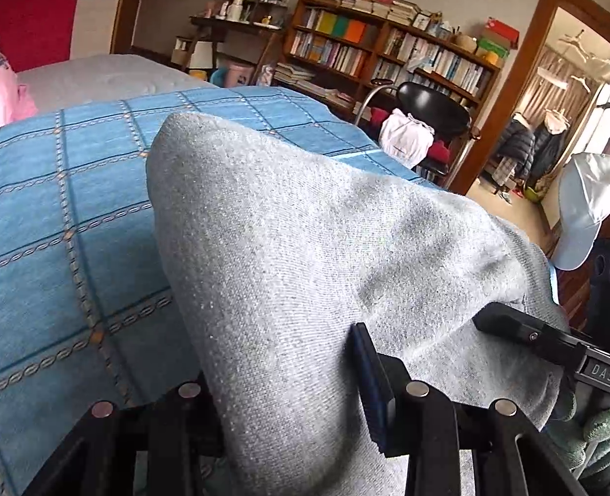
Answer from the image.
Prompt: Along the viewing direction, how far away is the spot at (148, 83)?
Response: about 125.6 cm

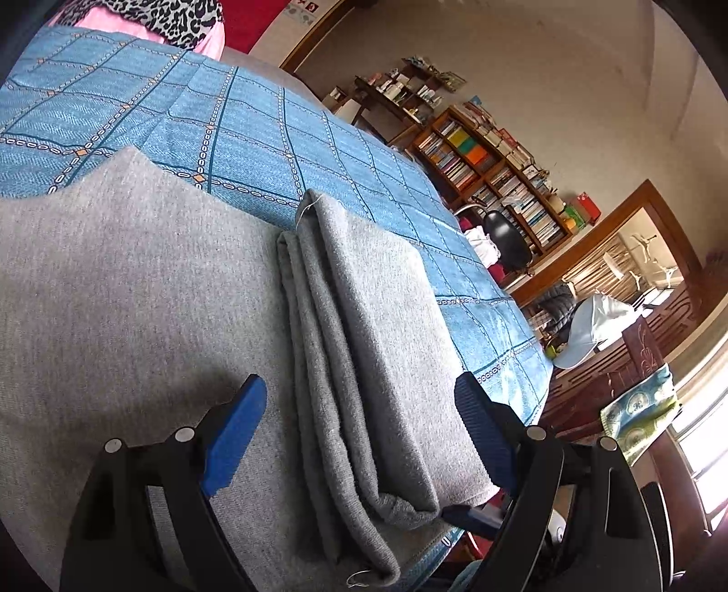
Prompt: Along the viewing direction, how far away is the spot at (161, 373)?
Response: about 10.1 cm

